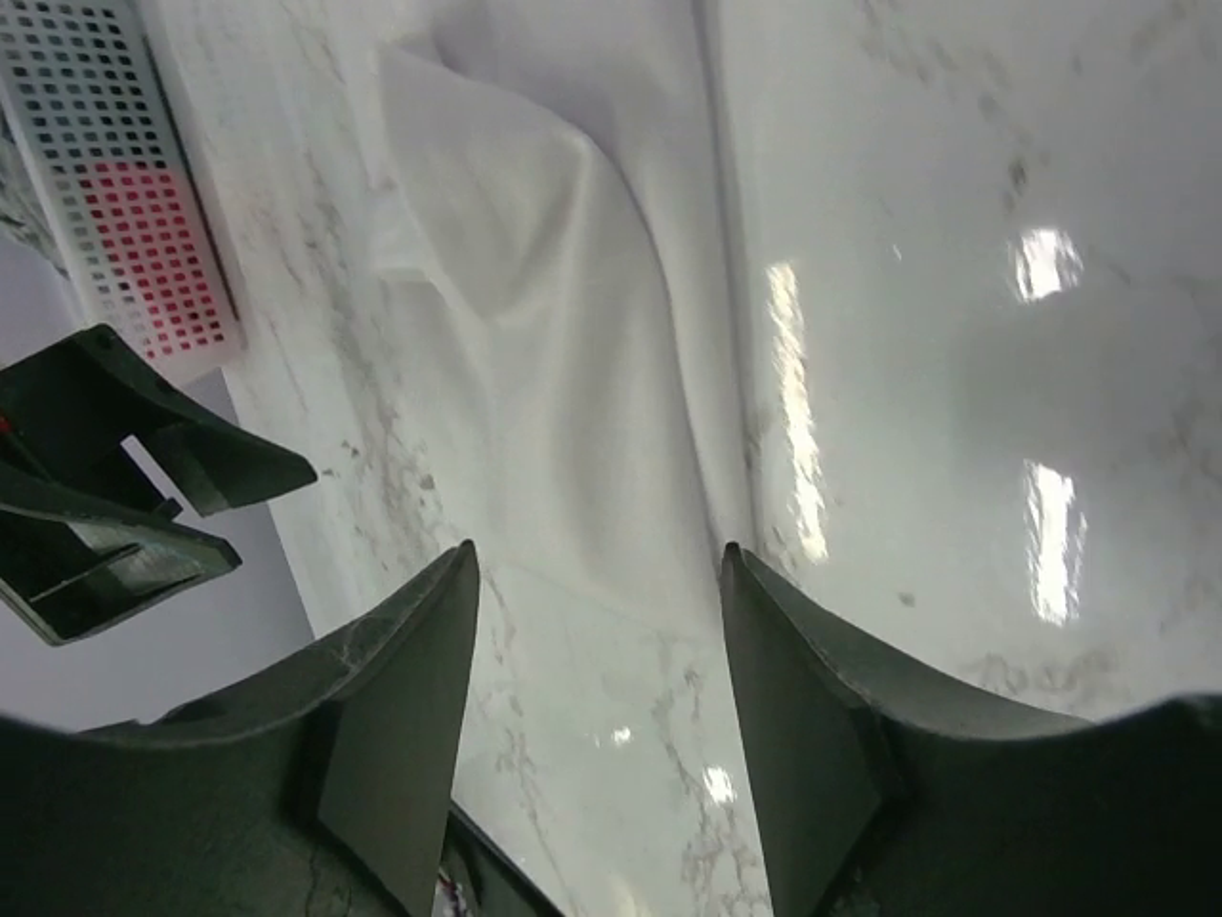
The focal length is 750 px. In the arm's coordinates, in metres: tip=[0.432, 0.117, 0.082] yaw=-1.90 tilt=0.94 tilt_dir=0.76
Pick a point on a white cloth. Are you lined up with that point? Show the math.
White cloth: at (617, 459)
Spot straight below the gripper: (819, 456)
Error right in the picture ~ -0.059 m
Error up in the picture ~ -0.018 m
Picture right, in the arm's axes = (cos(yaw), sin(yaw)) = (cos(-1.90), sin(-1.90)) = (-0.323, -0.946)
Picture up, in the arm's axes = (-sin(yaw), cos(yaw)) = (0.946, -0.323)
Move = error right * picture right + error up * picture up = -0.059 * (-0.323, -0.946) + (-0.018) * (0.946, -0.323) = (0.002, 0.062) m
New position = tip + move = (0.432, 0.117) + (0.002, 0.062) = (0.434, 0.179) m
Distance to move = sqrt(0.002**2 + 0.062**2) = 0.062 m
Lined up (within 0.02 m)? 0.062 >= 0.02, so no
